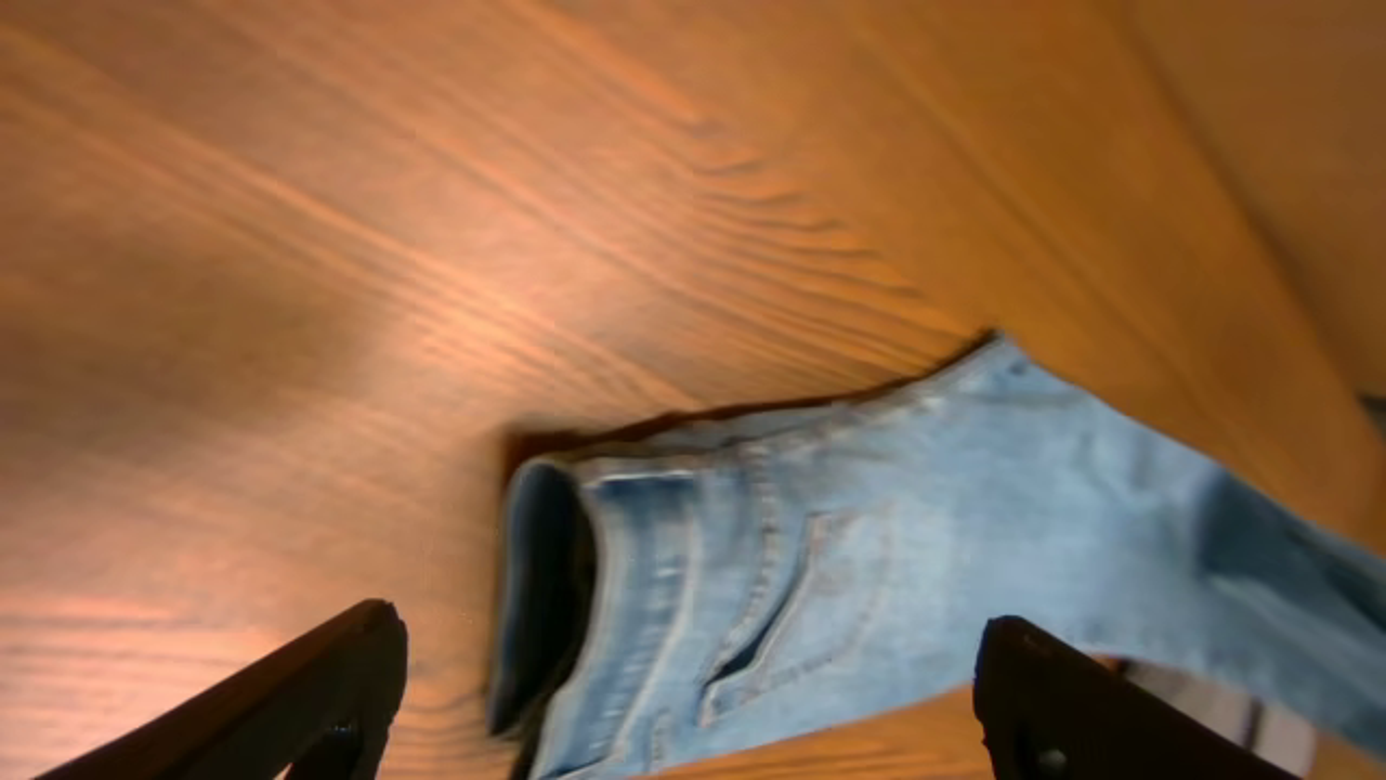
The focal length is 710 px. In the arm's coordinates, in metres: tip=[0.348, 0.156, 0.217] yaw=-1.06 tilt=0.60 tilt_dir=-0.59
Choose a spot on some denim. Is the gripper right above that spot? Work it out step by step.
Denim: at (819, 538)
Where the gripper would land: (399, 378)
Gap right in the image ≈ 0.201 m
Gap up in the image ≈ -0.100 m
Image right, in the arm's axes = (cos(yaw), sin(yaw)) = (cos(-1.06), sin(-1.06)) = (0.489, -0.872)
Image up, in the arm's axes = (-sin(yaw), cos(yaw)) = (0.872, 0.489)
Move = gap right × image right + gap up × image up = 0.201 × (0.489, -0.872) + (-0.100) × (0.872, 0.489) = (0.011, -0.224) m
New position = tip + move = (0.348, 0.156) + (0.011, -0.224) = (0.359, -0.068) m
Distance to move = √(0.011² + (-0.224)²) = 0.224 m
Lined up (within 0.02 m)? 0.224 ≥ 0.02, so no
